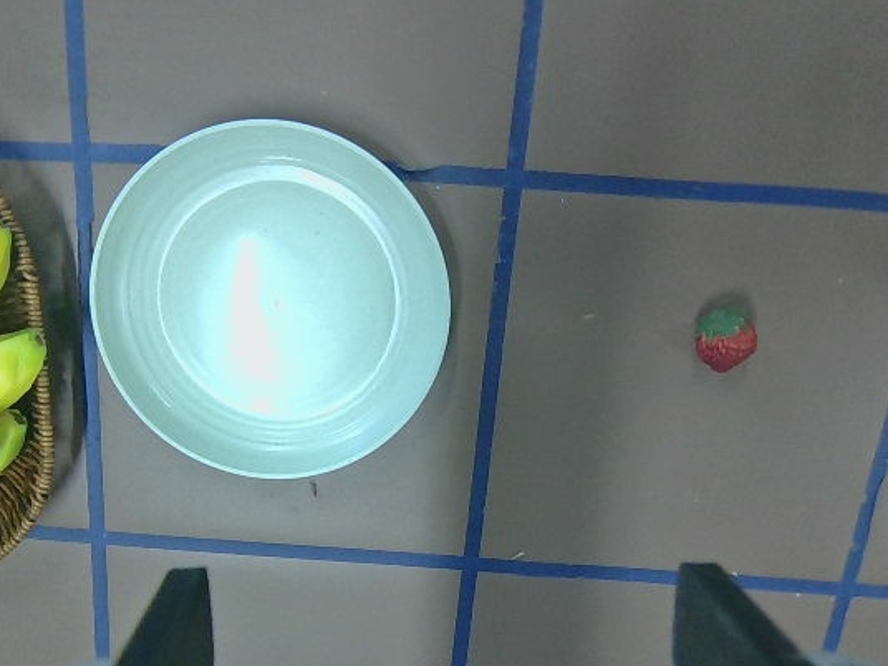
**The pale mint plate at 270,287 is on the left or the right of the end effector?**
left

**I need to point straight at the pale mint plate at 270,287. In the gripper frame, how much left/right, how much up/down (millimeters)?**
83mm to the left and 39mm up

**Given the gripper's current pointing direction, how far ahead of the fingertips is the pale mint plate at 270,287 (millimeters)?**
293mm

